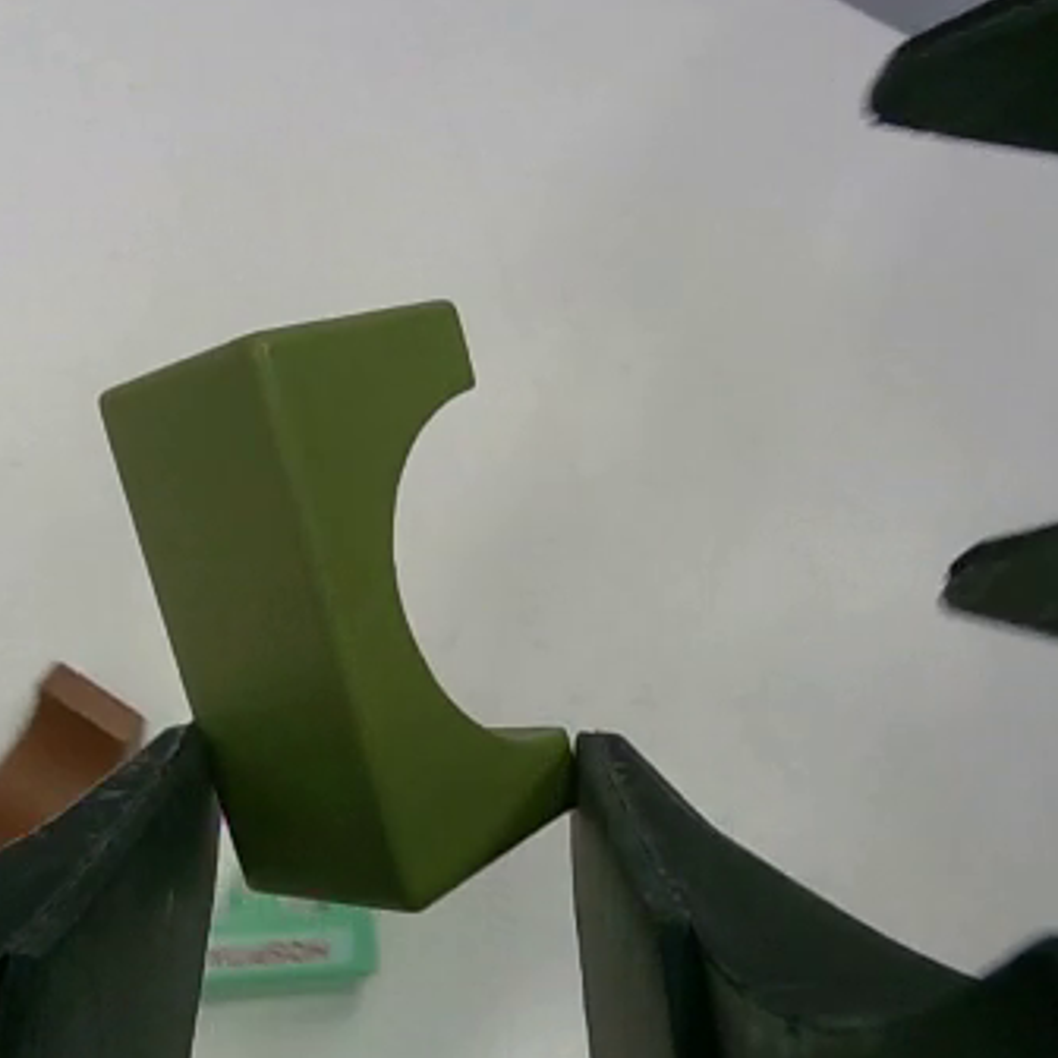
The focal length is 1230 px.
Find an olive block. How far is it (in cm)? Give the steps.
Location: (322, 612)
Edges: (270, 332), (438, 900)
Apparent size = sqrt((438 - 270)^2 + (900 - 332)^2) = 592 px
Physical size: about 6.7 cm
Depth = focal length * physical size / apparent size = 1230 * 6.7 / 592 = 13.9 cm
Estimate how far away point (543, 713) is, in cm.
39.8
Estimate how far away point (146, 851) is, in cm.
11.8
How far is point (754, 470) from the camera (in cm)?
46.6
